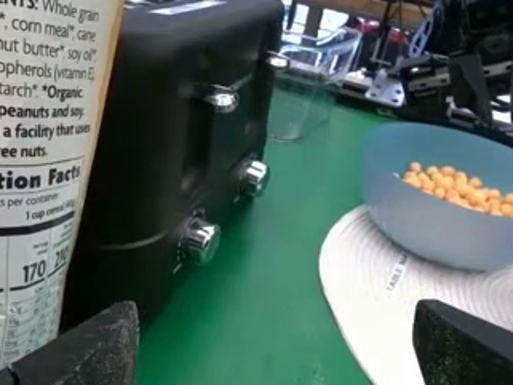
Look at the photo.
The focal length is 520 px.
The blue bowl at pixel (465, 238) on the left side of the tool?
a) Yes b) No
b)
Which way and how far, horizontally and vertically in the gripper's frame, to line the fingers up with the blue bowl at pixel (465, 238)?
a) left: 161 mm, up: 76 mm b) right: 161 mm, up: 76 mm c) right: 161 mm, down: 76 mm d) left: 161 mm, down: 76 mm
c)
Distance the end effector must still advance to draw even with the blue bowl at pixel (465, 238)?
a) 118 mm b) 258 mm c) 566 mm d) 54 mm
b)
